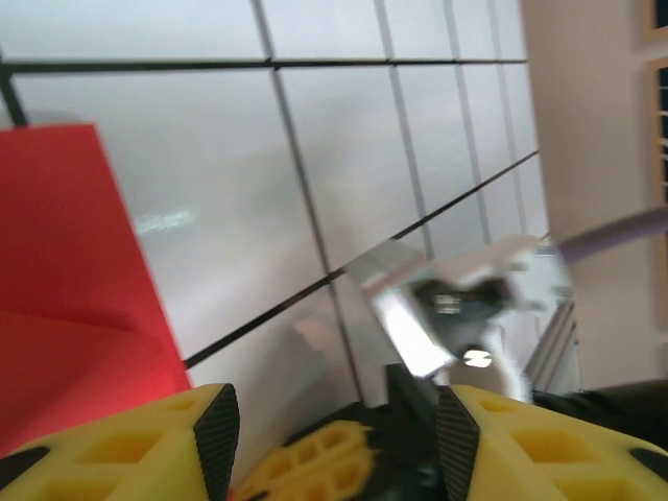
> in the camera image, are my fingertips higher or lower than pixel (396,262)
Lower.
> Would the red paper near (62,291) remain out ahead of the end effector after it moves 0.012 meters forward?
Yes.
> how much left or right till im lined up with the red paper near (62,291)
0.078 meters left.
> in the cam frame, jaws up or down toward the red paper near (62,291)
Up.
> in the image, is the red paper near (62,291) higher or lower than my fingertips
Higher.
